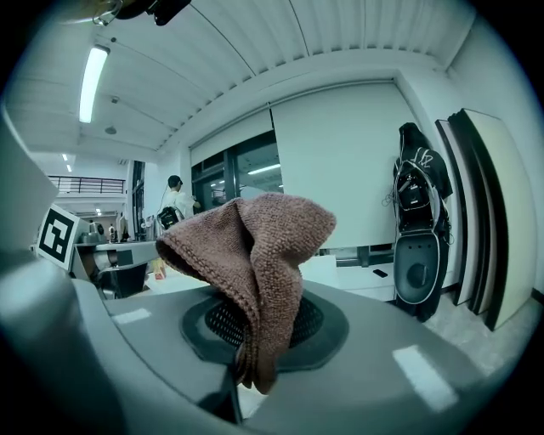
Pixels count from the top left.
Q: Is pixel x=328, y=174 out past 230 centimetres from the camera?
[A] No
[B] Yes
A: [A]
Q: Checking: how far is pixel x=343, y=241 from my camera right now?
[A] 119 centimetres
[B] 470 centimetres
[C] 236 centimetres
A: [A]
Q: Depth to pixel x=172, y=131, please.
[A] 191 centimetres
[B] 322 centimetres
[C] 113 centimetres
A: [A]
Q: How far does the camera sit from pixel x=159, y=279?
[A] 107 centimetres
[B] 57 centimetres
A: [B]
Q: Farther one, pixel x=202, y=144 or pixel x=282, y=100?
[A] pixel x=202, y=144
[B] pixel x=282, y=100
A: [A]
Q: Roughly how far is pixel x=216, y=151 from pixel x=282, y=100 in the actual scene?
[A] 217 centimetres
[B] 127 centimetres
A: [B]
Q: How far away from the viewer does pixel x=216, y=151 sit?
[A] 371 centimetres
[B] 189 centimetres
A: [B]
